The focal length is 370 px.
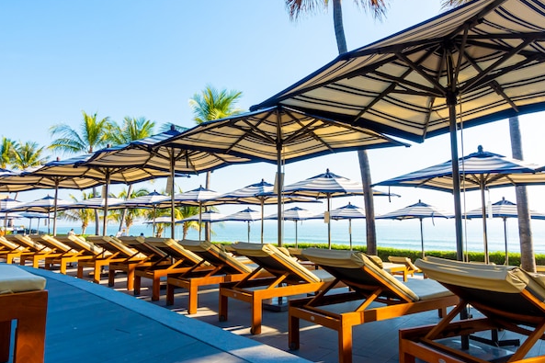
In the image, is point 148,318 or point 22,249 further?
point 22,249

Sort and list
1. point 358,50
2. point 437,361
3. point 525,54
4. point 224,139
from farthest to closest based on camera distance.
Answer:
point 224,139 → point 525,54 → point 358,50 → point 437,361

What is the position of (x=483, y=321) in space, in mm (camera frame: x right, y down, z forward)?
(1623, 1072, 2817)

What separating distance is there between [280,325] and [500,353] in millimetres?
2174

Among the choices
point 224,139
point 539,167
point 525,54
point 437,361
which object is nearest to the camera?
point 437,361

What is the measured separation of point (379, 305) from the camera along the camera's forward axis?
196 inches

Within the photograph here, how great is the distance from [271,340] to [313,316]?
696 mm

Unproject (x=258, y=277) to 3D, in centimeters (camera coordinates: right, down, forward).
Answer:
(-19, 132, 513)

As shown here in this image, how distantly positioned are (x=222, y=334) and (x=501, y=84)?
14.0 feet

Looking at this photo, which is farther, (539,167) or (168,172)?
(168,172)

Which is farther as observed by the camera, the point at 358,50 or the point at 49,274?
the point at 49,274

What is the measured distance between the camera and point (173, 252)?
5.83 m

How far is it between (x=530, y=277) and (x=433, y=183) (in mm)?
5947

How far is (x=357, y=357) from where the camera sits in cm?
322

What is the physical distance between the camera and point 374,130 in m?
5.86

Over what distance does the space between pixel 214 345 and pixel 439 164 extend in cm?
485

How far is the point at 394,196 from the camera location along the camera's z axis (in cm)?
885

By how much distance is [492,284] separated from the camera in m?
2.16

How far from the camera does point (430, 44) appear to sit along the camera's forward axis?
3.67 meters

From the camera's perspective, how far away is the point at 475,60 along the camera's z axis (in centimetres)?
416

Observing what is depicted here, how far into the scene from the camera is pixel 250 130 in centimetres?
628

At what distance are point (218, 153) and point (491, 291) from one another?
20.4 ft

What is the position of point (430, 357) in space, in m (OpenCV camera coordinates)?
(1.00, 1.11, 2.32)
